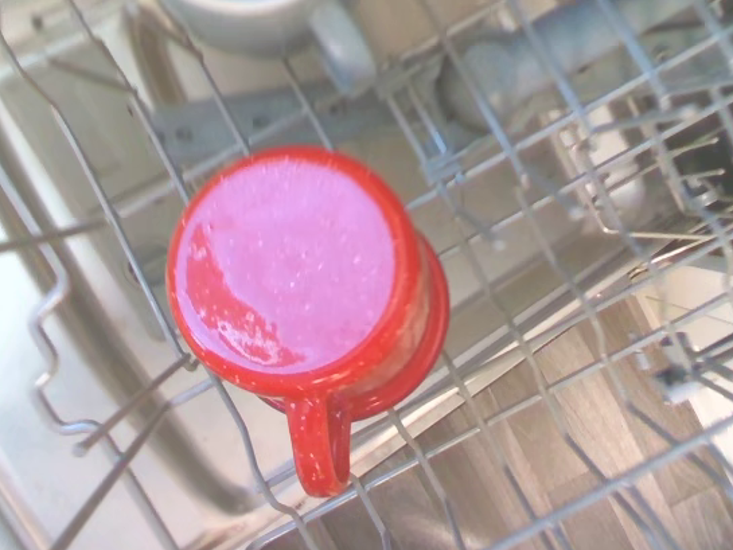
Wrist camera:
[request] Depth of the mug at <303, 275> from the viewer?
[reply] 24.5 centimetres
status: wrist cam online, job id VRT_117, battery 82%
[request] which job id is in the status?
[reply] VRT_117
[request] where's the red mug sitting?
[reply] The red mug is upside down on a wire dish rack.
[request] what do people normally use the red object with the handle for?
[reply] It's normally used for drinking hot drinks like coffee or tea.
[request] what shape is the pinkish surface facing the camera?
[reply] roughly circular
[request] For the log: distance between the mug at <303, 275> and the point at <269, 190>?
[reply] 2.9 centimetres
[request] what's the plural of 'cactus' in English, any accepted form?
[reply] cacti or cactuses
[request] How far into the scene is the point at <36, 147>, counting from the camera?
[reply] 56.9 centimetres
